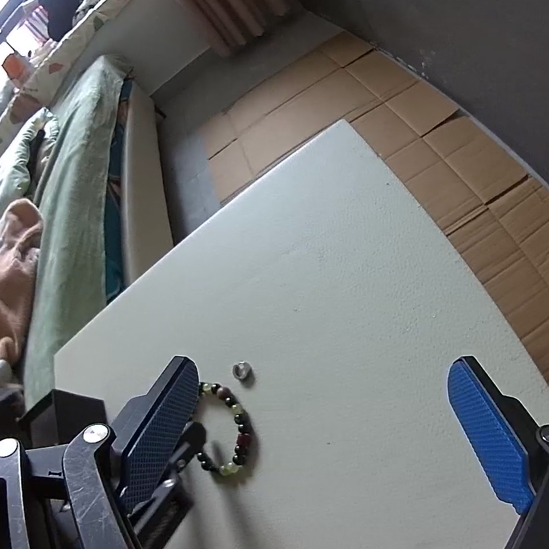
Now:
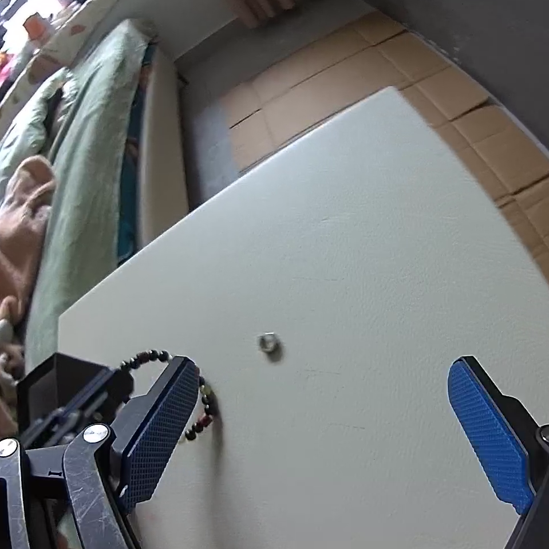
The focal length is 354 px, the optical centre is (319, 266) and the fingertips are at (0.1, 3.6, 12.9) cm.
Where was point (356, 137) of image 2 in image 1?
[317, 170]
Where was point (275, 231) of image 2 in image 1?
[245, 267]
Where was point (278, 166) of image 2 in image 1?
[248, 201]
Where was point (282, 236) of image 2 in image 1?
[251, 271]
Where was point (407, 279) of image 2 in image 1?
[365, 305]
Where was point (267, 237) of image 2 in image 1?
[238, 272]
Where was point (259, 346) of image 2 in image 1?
[234, 374]
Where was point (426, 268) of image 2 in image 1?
[382, 294]
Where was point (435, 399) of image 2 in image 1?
[408, 411]
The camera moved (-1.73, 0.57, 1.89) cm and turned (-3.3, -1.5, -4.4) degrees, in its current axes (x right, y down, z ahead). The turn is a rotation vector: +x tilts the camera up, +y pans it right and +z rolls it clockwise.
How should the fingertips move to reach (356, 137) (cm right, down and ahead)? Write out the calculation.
In image 1: (317, 170)
Lens distortion: too large to triangulate
Depth ≈ 24.1 cm
Right of the camera ≈ 2.7 cm
Down from the camera ≈ -9.3 cm
Offset = (right, down, depth) - fingertips = (2.7, -9.3, 24.1) - (0.1, 3.6, 12.9) = (2.6, -12.9, 11.2) cm
If I closed now, would that point be between the fingertips? no
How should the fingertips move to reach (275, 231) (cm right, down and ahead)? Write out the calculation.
In image 1: (245, 267)
Lens distortion: small
Without the rotation = (245, 267) rotated by (3.3, 1.5, 4.4) degrees = (255, 241)
Shift in x = 255 - 275 = -20 px
Pixels from centre = 255 - 319 = -64 px
Depth = (focal length * move right - pixels from centre * move ahead) / shift = (354 * (-1.73) - (-64) * 1.89) / (-20) = (-612.42 - (-120.96)) / (-20) = -491.46 / (-20) = 24.6 cm
Right of the camera = (x - centre x) * depth / focal length = (275 - 319) * 24.6 / 354 = -3.1 cm
Down from the camera = (y - centre y) * depth / focal length = (231 - 266) * 24.6 / 354 = -2.4 cm
Offset = (right, down, depth) - fingertips = (-3.1, -2.4, 24.6) - (0.1, 3.6, 12.9) = (-3.2, -6.0, 11.7) cm
If I closed now, would that point be between the fingertips? no
